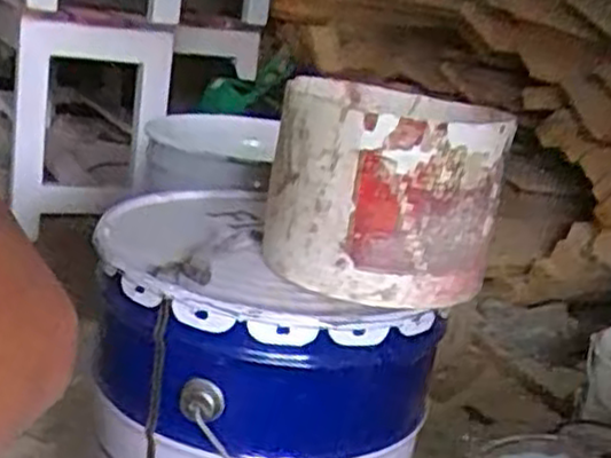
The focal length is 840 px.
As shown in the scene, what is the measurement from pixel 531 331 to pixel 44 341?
145.9 cm

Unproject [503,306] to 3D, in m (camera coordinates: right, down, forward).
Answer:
(0.375, 0.146, 1.606)

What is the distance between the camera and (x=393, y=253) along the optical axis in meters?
0.581

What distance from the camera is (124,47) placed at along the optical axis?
1.609m

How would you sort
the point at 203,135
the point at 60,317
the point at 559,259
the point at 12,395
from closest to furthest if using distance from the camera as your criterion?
the point at 12,395, the point at 60,317, the point at 203,135, the point at 559,259

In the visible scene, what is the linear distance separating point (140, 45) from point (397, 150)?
121.3 centimetres

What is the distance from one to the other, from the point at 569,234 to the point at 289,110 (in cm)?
108.6

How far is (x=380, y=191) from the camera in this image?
1.837 feet

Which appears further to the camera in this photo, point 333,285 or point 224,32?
point 224,32

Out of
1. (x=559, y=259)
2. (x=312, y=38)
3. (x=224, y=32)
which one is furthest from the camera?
(x=312, y=38)

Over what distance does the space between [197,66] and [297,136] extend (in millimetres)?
1523

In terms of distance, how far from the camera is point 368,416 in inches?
23.87

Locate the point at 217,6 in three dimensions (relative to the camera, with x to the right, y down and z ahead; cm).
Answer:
(-26.8, -67.6, 254.4)

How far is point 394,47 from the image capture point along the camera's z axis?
98.20 inches

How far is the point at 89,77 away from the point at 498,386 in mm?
1714

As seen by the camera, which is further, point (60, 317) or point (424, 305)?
point (424, 305)

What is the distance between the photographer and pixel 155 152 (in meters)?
1.060

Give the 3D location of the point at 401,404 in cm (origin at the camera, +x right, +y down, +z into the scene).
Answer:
(7.1, 13.0, 62.3)

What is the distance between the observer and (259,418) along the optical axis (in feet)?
1.919

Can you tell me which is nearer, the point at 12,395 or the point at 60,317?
the point at 12,395

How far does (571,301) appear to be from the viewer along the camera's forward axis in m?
1.609

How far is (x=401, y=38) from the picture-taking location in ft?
8.008
